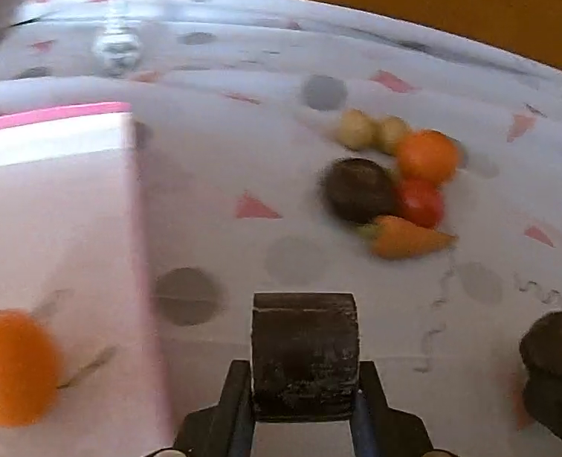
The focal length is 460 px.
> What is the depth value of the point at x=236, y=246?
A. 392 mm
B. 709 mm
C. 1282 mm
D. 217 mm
D. 217 mm
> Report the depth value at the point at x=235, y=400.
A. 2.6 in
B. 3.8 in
B. 3.8 in
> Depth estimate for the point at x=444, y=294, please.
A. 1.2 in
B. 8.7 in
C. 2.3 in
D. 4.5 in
B. 8.7 in
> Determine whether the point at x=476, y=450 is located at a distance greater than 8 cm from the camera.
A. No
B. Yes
B. Yes
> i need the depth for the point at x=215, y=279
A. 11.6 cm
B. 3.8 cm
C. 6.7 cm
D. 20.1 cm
D. 20.1 cm
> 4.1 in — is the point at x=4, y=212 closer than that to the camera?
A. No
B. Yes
A. No
